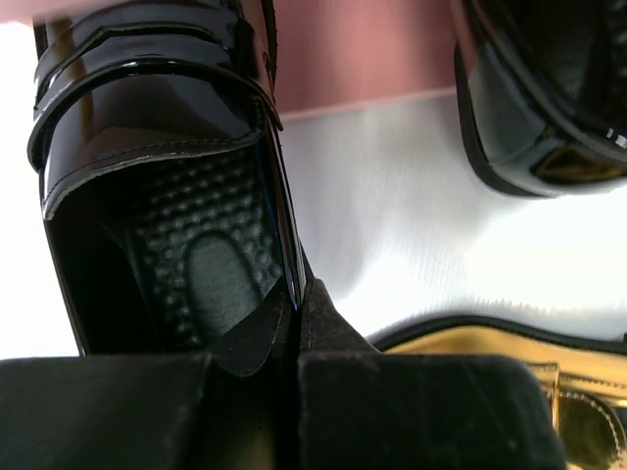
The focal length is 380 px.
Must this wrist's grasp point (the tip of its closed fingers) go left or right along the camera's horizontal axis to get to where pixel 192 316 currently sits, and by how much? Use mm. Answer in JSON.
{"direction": "left", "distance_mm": 48}

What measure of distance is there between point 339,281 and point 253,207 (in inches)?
4.39

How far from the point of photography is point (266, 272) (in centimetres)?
16.4

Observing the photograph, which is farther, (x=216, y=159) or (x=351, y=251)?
(x=351, y=251)

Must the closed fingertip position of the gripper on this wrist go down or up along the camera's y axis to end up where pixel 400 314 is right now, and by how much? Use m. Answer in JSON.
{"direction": "down", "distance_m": 0.033}

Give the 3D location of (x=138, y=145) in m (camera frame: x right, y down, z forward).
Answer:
(-0.045, -0.024, 0.097)

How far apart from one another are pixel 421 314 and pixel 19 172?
1.069 ft

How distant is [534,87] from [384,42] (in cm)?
12.1

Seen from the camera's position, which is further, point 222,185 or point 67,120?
point 222,185

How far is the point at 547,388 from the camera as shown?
0.598 feet

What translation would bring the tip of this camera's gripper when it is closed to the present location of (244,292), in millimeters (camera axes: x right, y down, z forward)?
(-25, 6, 16)

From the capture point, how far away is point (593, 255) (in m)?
0.225

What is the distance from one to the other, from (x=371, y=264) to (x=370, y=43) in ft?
0.436

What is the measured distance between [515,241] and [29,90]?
0.361 m

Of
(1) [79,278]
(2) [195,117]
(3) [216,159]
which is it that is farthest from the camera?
(3) [216,159]

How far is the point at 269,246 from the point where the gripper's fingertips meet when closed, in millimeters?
24

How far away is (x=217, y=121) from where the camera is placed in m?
0.104

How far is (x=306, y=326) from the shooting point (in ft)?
0.298

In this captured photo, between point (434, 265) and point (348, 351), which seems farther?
point (434, 265)

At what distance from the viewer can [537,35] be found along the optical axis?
0.530 ft

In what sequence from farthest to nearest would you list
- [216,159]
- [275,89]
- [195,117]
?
[275,89], [216,159], [195,117]

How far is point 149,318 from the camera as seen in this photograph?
0.162 meters

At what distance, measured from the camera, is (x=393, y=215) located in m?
0.246

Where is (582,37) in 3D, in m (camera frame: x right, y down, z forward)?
(0.111, -0.084, 0.158)

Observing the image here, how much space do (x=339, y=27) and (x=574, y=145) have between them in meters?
0.150

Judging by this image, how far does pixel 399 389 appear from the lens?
0.103 ft

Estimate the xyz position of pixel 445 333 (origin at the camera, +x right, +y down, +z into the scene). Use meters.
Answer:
(0.079, 0.057, 0.235)
